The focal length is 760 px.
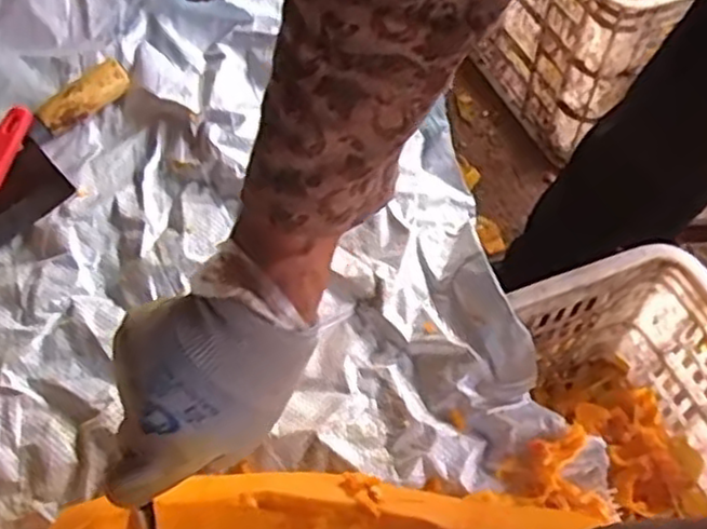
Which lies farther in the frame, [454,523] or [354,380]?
[354,380]

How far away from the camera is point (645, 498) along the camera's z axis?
72.3 cm

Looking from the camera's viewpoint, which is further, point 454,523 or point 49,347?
point 49,347

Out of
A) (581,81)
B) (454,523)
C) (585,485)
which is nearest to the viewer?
(454,523)

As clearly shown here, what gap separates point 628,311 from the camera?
2.480 ft

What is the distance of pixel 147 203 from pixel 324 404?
0.22 metres

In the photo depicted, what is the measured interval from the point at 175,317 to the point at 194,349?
0.02 m

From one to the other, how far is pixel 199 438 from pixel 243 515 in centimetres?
9.9

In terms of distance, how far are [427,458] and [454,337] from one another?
0.302 ft

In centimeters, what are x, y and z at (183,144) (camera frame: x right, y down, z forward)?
(-14.3, -10.1, 63.7)

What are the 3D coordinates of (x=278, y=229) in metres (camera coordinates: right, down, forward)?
(-0.035, -0.016, 0.353)

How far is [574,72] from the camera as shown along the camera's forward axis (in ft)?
3.33

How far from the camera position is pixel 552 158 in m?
1.15

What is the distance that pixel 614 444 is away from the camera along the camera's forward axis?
77.1cm

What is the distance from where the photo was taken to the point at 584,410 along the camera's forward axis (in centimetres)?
78.4

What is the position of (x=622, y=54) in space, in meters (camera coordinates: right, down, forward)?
(0.330, -0.258, 0.961)

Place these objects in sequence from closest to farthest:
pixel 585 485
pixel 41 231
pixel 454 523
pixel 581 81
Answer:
pixel 454 523, pixel 585 485, pixel 41 231, pixel 581 81

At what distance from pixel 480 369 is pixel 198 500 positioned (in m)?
0.20

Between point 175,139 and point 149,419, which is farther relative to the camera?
point 175,139

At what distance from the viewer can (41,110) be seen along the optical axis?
62.9 cm

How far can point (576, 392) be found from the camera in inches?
31.82

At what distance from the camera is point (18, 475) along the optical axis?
1.556 feet

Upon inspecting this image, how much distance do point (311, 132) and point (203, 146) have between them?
309mm
